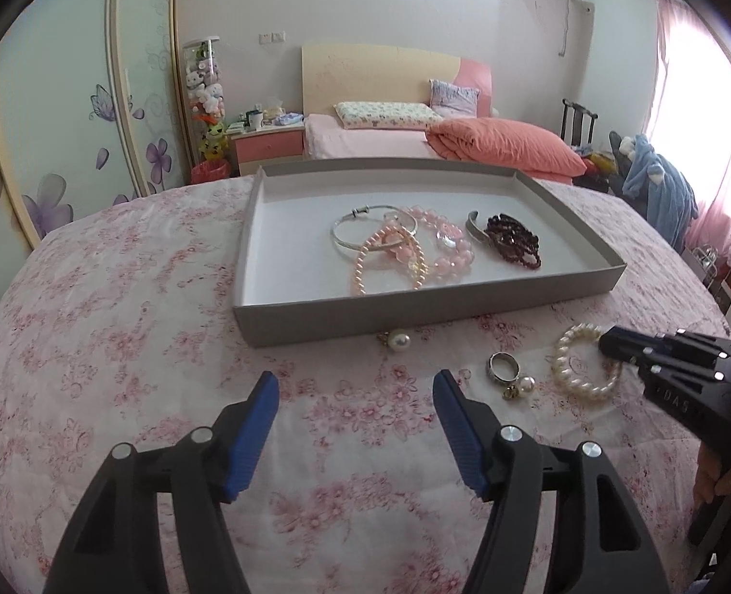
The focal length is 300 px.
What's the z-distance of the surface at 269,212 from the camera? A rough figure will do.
27 cm

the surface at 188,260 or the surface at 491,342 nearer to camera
The surface at 491,342

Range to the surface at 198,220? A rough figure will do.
27 cm

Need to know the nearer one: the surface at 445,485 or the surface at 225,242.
The surface at 445,485

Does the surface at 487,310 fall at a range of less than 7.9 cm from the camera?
No

